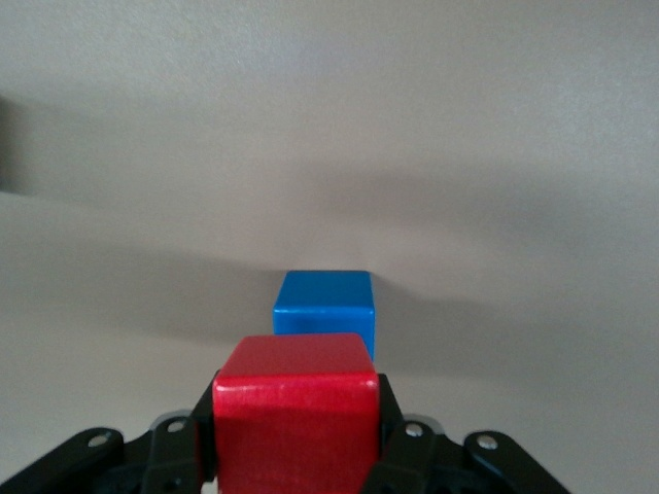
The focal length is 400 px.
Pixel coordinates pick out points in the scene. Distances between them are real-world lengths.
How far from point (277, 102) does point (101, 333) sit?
18.2cm

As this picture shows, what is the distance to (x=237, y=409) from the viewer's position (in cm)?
11.9

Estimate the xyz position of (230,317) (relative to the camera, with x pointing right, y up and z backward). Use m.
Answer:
(-0.063, -0.042, -0.245)

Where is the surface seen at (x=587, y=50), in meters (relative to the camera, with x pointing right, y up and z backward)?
(0.124, 0.097, -0.192)

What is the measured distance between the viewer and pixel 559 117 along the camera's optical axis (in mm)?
202

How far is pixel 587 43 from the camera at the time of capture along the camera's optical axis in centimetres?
19.1

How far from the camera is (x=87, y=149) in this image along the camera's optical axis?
0.216m

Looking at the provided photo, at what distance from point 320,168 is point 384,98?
48 millimetres

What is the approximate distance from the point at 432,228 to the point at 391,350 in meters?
0.081

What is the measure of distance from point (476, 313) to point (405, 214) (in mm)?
76

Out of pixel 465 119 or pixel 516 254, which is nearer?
pixel 465 119

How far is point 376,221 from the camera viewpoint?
0.731ft

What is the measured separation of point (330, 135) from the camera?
20.9 cm

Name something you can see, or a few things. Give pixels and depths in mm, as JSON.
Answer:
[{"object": "red block", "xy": [292, 412], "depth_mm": 121}, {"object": "blue cube", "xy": [324, 308], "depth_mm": 192}]

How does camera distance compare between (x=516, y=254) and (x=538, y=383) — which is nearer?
(x=516, y=254)

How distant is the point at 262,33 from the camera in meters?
0.195

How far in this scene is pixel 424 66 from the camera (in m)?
0.197

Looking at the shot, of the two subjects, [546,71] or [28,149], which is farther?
[28,149]
